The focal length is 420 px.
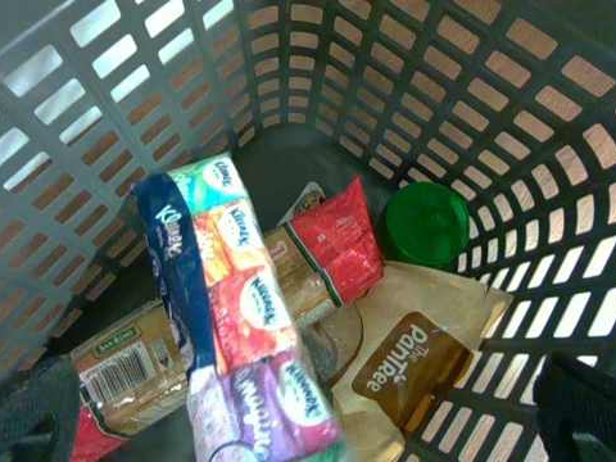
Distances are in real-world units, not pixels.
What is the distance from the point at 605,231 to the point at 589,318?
0.059 m

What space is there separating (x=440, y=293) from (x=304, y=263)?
0.097 meters

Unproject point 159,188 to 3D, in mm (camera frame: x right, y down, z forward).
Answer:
(-97, -28, 277)

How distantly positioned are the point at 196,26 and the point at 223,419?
22.7 centimetres

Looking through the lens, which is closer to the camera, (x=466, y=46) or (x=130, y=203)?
(x=466, y=46)

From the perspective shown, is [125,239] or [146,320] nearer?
[146,320]

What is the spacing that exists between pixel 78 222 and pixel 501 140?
0.287 m

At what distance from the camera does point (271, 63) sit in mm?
336

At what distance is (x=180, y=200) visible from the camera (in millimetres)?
269

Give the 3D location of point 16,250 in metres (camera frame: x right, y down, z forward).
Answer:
(-0.173, 0.012, 0.254)

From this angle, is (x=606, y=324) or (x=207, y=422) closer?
(x=606, y=324)

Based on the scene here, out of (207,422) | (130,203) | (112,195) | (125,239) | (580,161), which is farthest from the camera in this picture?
(125,239)

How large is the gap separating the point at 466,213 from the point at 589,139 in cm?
10.9

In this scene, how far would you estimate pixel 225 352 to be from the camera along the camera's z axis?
22.5 cm

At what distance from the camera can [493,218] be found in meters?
0.317

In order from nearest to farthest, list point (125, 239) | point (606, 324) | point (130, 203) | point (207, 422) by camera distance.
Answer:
point (606, 324)
point (207, 422)
point (130, 203)
point (125, 239)

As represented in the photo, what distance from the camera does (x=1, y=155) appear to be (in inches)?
8.26

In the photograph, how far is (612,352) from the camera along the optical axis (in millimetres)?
157

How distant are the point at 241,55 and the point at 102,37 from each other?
0.378 feet

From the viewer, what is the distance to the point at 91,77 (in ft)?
0.732

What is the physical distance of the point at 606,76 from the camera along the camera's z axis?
0.657ft

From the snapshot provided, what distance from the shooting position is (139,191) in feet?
0.947

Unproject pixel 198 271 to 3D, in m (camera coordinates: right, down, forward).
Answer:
(-0.064, 0.024, 0.246)
